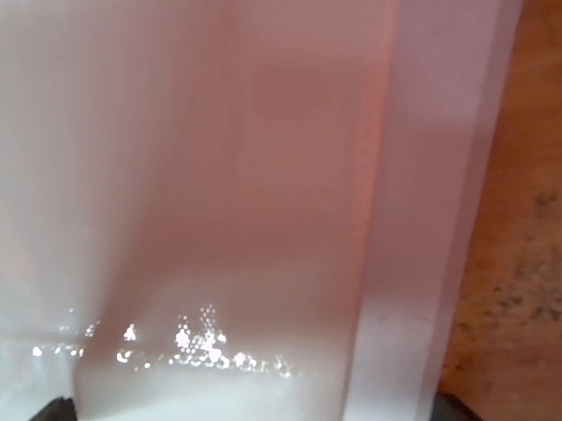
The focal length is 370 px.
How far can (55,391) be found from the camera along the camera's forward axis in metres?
0.10

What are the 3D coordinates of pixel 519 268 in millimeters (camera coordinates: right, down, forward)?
(54, 12, 89)

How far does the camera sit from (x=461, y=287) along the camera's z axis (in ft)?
0.30

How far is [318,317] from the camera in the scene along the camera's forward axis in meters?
0.09

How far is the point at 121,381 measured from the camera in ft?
0.33

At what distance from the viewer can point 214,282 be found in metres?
0.09

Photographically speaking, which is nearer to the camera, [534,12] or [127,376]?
[534,12]

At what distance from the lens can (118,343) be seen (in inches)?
3.89

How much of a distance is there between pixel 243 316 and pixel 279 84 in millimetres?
54

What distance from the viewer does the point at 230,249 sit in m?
0.09

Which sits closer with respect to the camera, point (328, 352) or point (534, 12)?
point (534, 12)

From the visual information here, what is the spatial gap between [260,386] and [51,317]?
60 mm

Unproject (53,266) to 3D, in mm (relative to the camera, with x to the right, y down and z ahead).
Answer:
(-60, 14, 93)

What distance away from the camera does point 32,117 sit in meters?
0.08

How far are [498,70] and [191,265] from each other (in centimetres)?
7.8

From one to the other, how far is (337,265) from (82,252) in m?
0.07

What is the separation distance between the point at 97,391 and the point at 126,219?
0.165ft

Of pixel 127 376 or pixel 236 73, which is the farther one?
pixel 127 376

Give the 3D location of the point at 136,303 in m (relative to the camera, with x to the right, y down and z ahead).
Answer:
(-0.039, 0.023, 0.095)

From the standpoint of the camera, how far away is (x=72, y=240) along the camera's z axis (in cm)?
9.1
